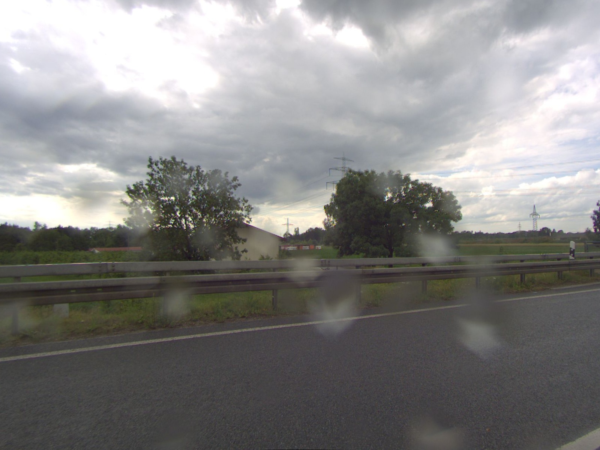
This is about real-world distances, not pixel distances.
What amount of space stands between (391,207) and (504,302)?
25.4 metres

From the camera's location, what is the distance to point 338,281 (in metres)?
7.45

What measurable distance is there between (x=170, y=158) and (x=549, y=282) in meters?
24.0

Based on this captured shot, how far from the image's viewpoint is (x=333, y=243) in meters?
39.6

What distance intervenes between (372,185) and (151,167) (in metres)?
18.7

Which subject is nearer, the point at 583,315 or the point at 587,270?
the point at 583,315

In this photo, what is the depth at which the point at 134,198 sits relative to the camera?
84.0 feet

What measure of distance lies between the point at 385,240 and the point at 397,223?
4.10 meters

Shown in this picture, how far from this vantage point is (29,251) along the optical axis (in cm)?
7827

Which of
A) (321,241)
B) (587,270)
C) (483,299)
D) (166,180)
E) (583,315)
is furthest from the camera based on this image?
(321,241)

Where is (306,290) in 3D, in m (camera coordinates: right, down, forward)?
(0.19, 1.66, 9.65)

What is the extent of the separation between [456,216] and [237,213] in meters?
21.0

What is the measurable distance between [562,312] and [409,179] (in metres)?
30.2

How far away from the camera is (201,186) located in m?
26.6

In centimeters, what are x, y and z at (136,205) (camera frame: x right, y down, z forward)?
(-1154, -131, 2621)

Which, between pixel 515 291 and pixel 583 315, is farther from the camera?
pixel 515 291

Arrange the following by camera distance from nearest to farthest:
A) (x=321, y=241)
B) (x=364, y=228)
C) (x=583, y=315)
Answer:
(x=583, y=315)
(x=364, y=228)
(x=321, y=241)

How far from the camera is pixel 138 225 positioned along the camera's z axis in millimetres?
26955

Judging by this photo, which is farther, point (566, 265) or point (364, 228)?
point (364, 228)

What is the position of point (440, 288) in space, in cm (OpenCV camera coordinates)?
(372, 162, 971)

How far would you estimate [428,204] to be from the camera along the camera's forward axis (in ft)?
114

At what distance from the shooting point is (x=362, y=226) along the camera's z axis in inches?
1523

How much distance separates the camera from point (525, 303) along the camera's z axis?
7554 mm
